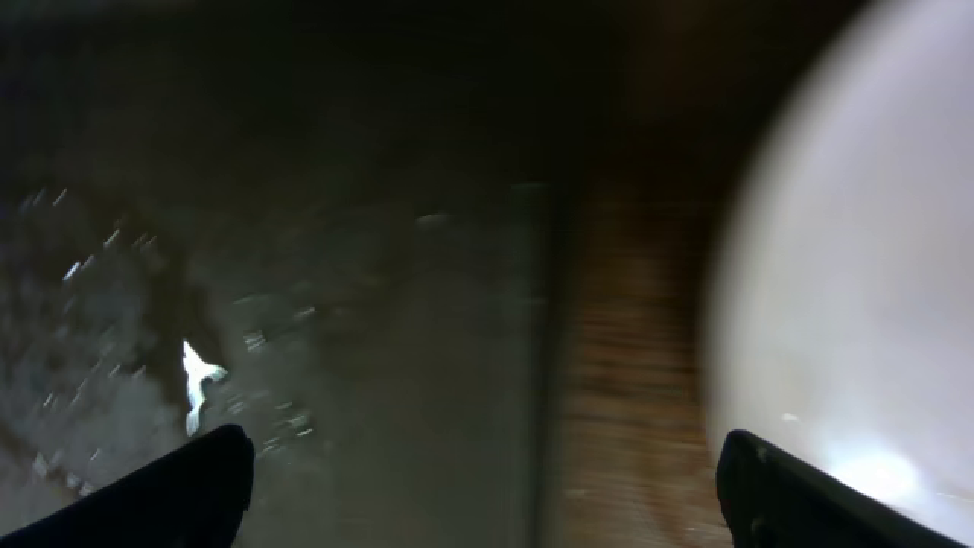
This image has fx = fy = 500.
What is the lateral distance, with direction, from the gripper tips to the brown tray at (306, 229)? 60 millimetres to the left.
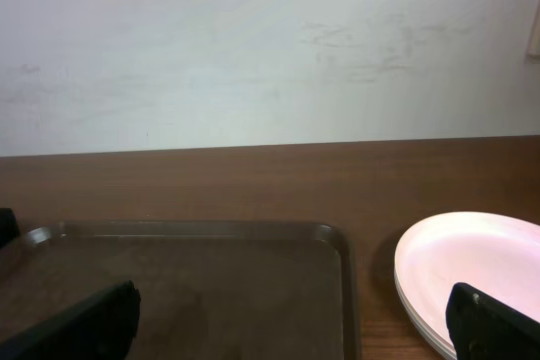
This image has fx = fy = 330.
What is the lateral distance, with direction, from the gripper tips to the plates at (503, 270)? 200 millimetres to the right.
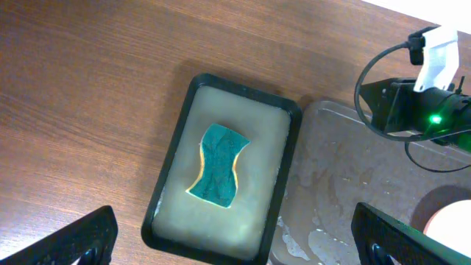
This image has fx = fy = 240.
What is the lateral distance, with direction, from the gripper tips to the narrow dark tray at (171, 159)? 103 millimetres to the left.
